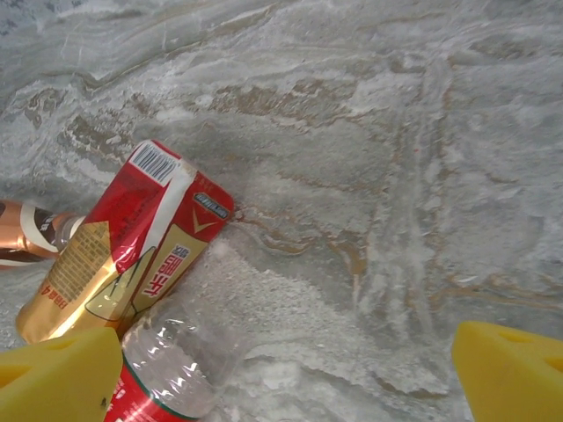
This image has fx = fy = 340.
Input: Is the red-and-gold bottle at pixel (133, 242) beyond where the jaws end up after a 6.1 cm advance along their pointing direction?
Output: yes
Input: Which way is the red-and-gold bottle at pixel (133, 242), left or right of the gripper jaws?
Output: left
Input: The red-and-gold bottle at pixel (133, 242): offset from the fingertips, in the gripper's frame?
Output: 8.6 cm to the left; 2.7 cm down; 10.0 cm forward
